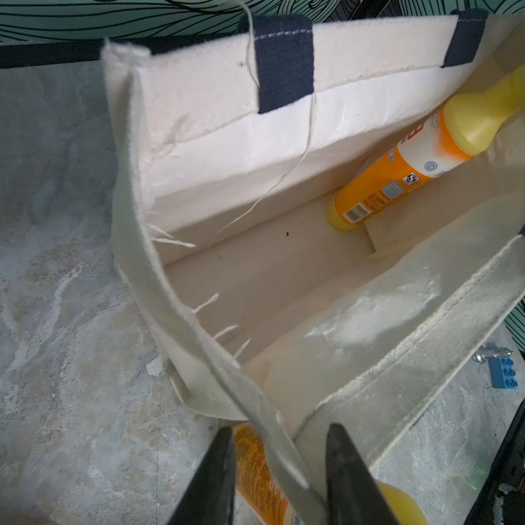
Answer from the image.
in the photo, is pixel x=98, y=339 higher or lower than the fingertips higher
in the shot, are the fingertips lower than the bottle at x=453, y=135 yes
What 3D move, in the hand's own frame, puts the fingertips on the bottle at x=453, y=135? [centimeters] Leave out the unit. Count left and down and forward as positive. (-15.3, -6.9, 21.4)
